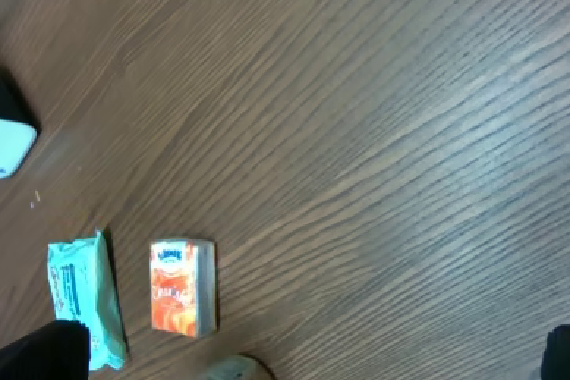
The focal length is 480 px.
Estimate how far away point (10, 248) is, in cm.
55.2
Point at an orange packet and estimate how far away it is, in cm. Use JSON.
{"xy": [180, 256], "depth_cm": 38.2}
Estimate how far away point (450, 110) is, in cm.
30.1
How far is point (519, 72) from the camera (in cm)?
28.0
